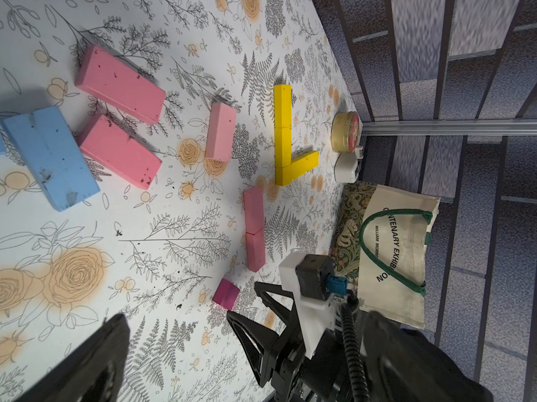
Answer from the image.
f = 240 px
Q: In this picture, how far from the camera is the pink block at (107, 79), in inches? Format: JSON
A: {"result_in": 6.8}
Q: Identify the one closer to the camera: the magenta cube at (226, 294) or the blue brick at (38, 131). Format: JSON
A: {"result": "blue brick"}
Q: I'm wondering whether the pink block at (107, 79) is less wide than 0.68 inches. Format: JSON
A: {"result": false}
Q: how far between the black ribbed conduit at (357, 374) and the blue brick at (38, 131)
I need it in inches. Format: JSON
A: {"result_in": 8.9}
